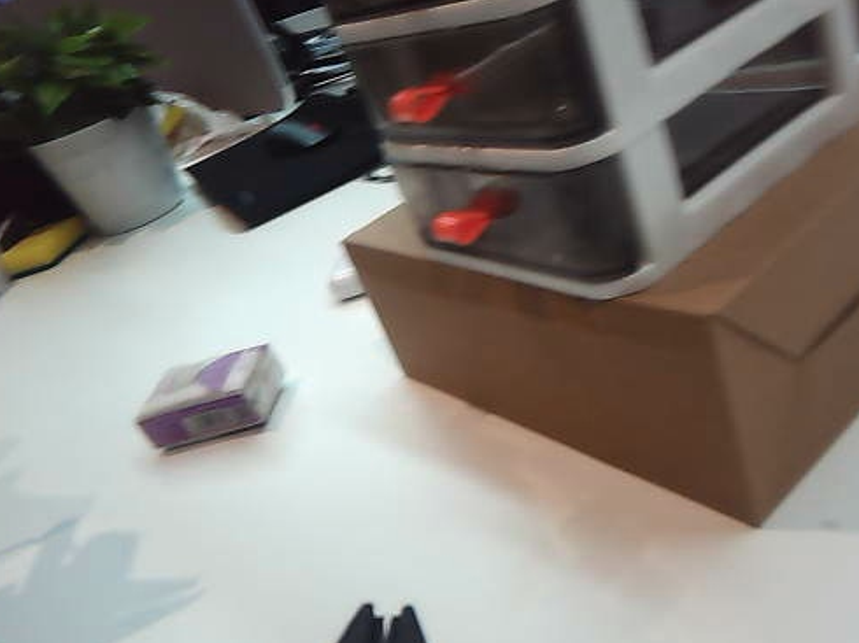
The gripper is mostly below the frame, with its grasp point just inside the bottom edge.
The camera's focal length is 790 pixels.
1. How much left-right adjustment before the fingers are lined up with the purple pack @ column 212, row 395? Round it.
14 centimetres left
2. Estimate how much forward motion is left before the fingertips come level with the purple pack @ column 212, row 395. Round it.
31 centimetres
